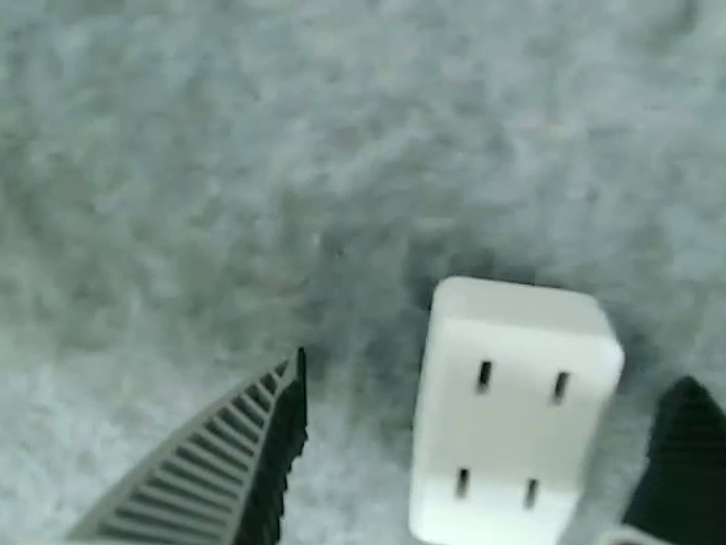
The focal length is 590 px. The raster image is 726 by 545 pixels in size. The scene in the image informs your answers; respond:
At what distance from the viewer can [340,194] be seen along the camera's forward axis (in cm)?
11.3

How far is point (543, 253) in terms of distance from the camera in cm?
11.2

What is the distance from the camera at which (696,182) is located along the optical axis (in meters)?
0.105

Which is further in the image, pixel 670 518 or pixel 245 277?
pixel 245 277

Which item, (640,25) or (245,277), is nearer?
(640,25)

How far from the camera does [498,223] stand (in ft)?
0.365

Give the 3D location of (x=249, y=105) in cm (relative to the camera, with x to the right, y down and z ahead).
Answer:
(-2.1, -3.1, 10.9)

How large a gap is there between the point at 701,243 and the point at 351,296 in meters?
0.066

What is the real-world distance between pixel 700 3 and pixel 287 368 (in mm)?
95

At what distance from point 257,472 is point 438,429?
0.033m

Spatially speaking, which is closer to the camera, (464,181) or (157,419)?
(464,181)

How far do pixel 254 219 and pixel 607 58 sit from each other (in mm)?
70

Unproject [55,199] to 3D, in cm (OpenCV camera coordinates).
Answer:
(-6.3, -1.5, 12.2)

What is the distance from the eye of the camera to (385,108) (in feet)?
0.348

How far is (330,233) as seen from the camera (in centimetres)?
11.6

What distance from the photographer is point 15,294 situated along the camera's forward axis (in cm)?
13.0

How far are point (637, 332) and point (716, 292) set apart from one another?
0.051 feet

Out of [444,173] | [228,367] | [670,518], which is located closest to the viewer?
[670,518]

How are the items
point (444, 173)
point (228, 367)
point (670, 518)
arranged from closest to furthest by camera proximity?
1. point (670, 518)
2. point (444, 173)
3. point (228, 367)

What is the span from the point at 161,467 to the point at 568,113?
0.089 m

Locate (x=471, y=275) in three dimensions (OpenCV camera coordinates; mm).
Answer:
(21, 1, 116)

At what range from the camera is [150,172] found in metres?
0.117

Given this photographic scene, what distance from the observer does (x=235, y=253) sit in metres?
0.121
